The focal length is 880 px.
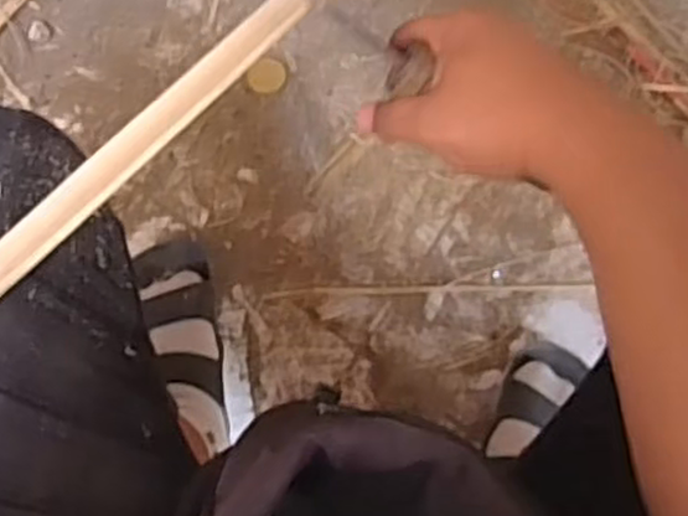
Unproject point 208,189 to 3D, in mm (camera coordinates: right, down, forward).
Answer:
(-131, -69, 846)

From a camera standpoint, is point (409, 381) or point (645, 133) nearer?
point (645, 133)

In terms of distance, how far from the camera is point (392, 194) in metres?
0.860

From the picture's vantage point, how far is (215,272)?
0.827 m

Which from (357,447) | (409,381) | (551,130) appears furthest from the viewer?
(409,381)

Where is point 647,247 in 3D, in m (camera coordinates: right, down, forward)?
(0.123, -0.006, 0.366)

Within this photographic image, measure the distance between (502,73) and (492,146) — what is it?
0.113 ft

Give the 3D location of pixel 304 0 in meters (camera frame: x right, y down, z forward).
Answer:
(-0.021, -0.133, 0.439)

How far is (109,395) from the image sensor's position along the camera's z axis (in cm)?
43.9

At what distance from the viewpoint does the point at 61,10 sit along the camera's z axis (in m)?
0.875

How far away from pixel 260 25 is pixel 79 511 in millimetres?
243

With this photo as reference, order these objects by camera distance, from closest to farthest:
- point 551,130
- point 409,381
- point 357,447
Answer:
point 357,447, point 551,130, point 409,381

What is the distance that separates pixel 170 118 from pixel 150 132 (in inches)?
0.48

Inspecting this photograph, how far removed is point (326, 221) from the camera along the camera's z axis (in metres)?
0.849

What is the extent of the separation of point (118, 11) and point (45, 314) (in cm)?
54.8

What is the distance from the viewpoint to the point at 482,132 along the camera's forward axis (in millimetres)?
411

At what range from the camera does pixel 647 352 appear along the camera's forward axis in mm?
368

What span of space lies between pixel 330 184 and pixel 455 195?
0.122 m

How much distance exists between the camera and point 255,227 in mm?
840

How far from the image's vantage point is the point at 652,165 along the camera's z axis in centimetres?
36.8

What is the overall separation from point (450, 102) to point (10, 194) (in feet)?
0.715

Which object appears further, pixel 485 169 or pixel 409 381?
pixel 409 381
